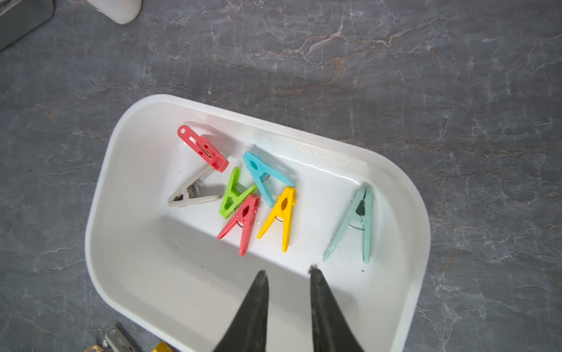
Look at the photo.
how far to strafe and how far to raise or lower to aim at the red clothespin at (x=198, y=142)
Measure in cm. -> 8.4 centimetres left, then 2.6 centimetres up
Tell me the sideways offset of the teal plastic clothespin at (x=358, y=219) relative to the end effector. Measure in cm. -> 6.1 centimetres right
does the yellow clothespin at (x=282, y=210) fall within 17 centimetres of gripper tips
Write 1 for yes and 0 for no. -> 1
How much farther forward along the gripper's pointing direction is the teal plastic clothespin at (x=358, y=219) than the fingertips? Measure in cm. -> 7.2 centimetres
find the forward offset of the red clothespin at (x=198, y=142) from the fingertips along the gripper's pointing direction
Measure in cm. -> 11.7 centimetres
